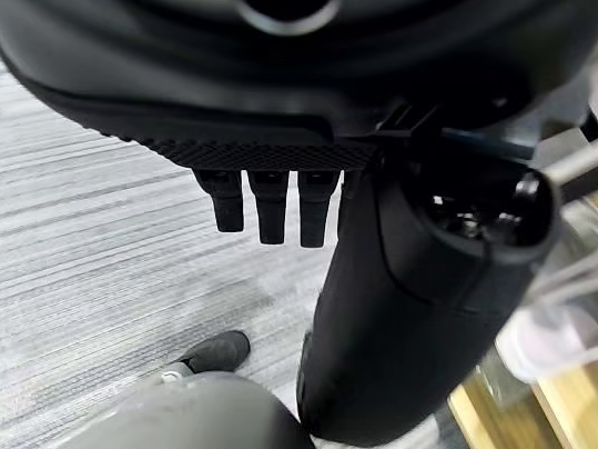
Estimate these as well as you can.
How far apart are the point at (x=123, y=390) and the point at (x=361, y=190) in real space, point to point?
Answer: 56.5 centimetres.
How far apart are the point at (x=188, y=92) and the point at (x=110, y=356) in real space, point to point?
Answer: 56.5 centimetres.
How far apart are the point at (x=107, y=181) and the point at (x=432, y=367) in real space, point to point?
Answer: 63.1 centimetres.
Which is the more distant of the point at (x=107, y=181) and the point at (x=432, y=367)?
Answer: The point at (x=107, y=181).
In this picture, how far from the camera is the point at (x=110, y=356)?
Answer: 50.4 centimetres.
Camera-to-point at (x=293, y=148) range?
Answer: 7.5 centimetres.
